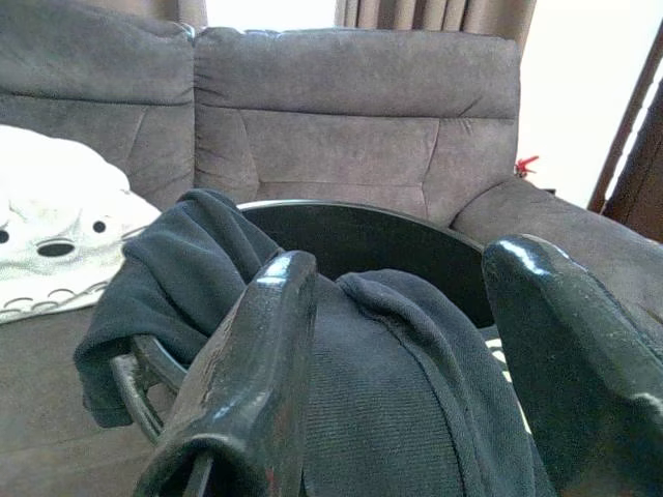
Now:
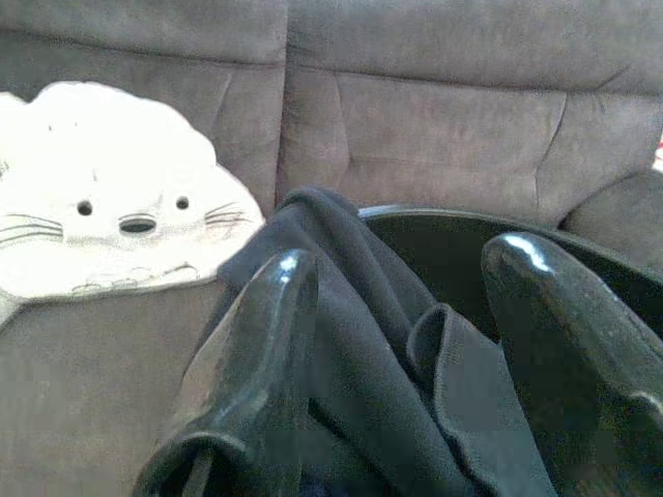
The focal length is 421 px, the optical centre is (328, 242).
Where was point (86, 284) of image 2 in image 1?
[5, 310]
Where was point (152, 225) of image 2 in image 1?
[70, 248]
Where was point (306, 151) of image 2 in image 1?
[218, 179]
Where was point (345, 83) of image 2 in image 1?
[250, 118]
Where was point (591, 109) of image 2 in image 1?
[459, 131]
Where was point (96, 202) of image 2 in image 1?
[13, 230]
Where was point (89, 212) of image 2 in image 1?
[6, 240]
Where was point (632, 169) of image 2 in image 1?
[498, 178]
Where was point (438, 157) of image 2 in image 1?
[337, 178]
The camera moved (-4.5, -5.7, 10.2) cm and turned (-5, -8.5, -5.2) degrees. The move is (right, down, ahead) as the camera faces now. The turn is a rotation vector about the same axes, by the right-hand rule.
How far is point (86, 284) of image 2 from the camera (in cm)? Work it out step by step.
In image 1: (5, 310)
Lens distortion: small
Without the rotation = (5, 310) rotated by (5, 8.5, 5.2) degrees = (94, 244)
Parallax in y = 244 − 284 = -40 px
Pixels from centre = 244 − 242 = 2 px
Depth = (focal length × move down − pixels from centre × move ahead) ÷ parallax = (421 × (-5.7) − 2 × 10.2) ÷ (-40) = (-2399.7 − 20.4) ÷ (-40) = -2420.1 ÷ (-40) = 60.5 cm
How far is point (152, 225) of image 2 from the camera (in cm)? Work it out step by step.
In image 1: (70, 248)
Lens distortion: small
Without the rotation = (70, 248) rotated by (5, 8.5, 5.2) degrees = (150, 193)
Parallax in y = 193 − 225 = -32 px
Pixels from centre = 193 − 242 = -49 px
Depth = (focal length × move down − pixels from centre × move ahead) ÷ parallax = (421 × (-5.7) − (-49) × 10.2) ÷ (-32) = (-2399.7 − (-499.8)) ÷ (-32) = -1899.9 ÷ (-32) = 59.4 cm
